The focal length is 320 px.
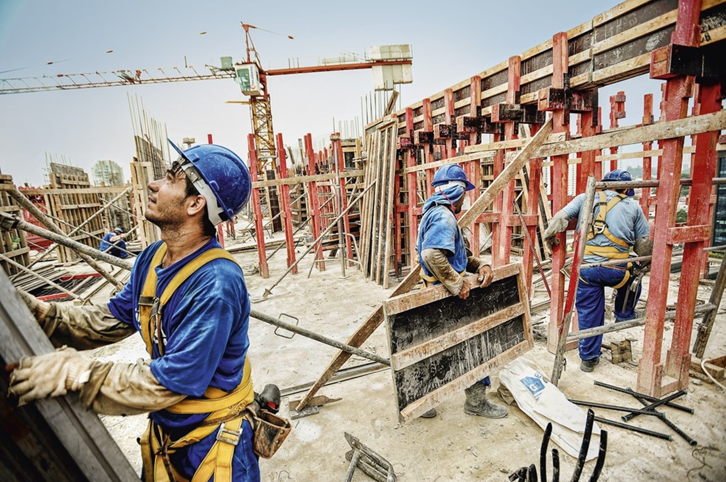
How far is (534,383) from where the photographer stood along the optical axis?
3.38 metres

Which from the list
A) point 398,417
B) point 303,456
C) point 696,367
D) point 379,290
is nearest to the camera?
point 398,417

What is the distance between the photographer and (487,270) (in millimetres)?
2988

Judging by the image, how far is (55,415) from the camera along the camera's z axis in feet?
3.35

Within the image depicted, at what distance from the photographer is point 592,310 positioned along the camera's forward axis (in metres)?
4.25

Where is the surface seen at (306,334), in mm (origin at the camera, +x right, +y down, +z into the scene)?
(-481, 805, 2742)

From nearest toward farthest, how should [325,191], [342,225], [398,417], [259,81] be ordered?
[398,417]
[342,225]
[325,191]
[259,81]

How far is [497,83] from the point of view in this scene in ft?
17.4

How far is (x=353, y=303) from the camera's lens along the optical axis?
289 inches

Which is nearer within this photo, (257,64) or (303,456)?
(303,456)

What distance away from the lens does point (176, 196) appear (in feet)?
5.11

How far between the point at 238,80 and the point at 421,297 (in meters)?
28.3

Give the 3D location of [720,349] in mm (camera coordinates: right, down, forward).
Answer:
(4914, 1496, 4406)

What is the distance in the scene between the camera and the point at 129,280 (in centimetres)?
175

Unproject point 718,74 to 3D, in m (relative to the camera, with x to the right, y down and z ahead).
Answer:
(3.28, -1.53, 2.95)

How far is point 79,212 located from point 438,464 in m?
16.6

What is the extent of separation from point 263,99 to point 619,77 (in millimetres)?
28234

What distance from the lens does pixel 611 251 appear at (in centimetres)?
409

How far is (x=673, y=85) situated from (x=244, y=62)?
29.3 metres

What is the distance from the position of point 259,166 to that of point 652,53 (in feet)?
84.0

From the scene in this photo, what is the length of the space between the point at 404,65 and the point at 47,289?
29.8m

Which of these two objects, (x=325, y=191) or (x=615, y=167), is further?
(x=325, y=191)

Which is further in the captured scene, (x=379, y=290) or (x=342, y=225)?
(x=342, y=225)
